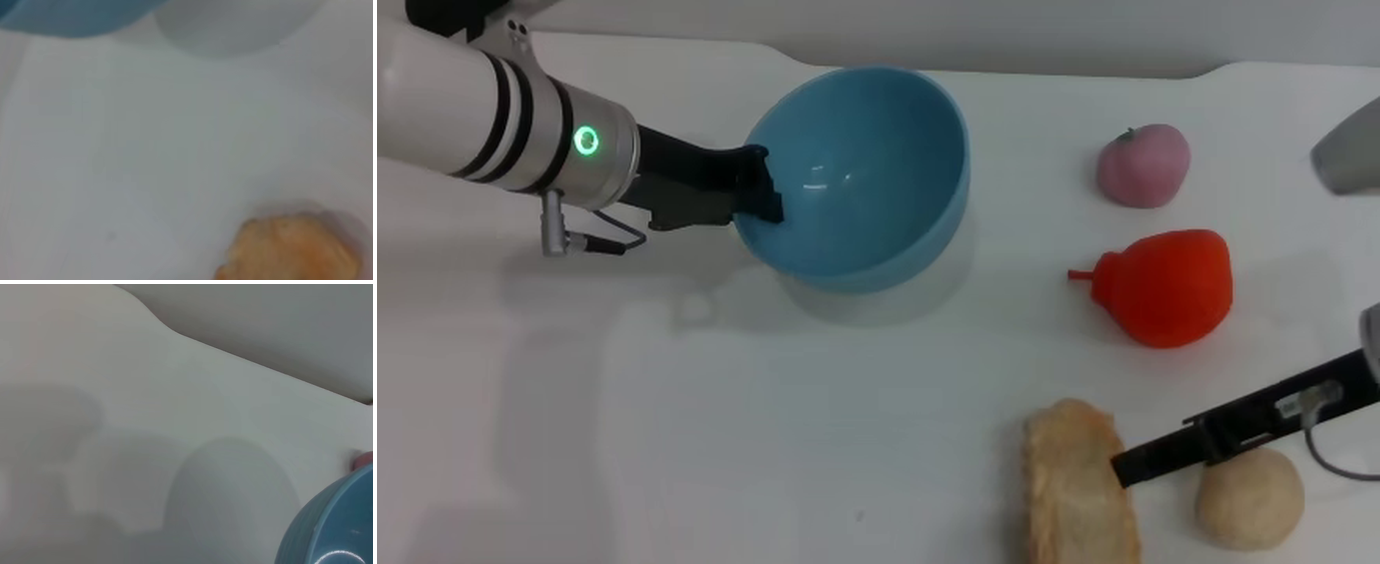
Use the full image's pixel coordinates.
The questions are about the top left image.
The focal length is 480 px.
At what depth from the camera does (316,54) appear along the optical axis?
0.899 ft

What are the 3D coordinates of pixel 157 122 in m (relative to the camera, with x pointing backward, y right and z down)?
(-0.320, -0.019, -0.012)

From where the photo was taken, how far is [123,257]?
0.304m

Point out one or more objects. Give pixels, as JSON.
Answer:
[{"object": "bread", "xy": [286, 278]}]

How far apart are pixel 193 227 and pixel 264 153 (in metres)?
0.060

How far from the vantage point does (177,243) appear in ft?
0.941

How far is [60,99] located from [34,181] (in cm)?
6.6

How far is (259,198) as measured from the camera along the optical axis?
26.8 centimetres

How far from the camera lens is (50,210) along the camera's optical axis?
1.142 feet

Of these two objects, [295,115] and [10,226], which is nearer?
[295,115]

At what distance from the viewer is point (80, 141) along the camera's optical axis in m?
0.353

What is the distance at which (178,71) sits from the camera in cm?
32.3

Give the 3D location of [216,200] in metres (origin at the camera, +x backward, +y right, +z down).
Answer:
(-0.281, 0.018, 0.035)

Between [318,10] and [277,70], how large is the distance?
0.135 ft

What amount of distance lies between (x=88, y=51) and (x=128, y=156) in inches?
4.06

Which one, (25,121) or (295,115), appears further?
(25,121)

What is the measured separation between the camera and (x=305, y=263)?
0.710ft
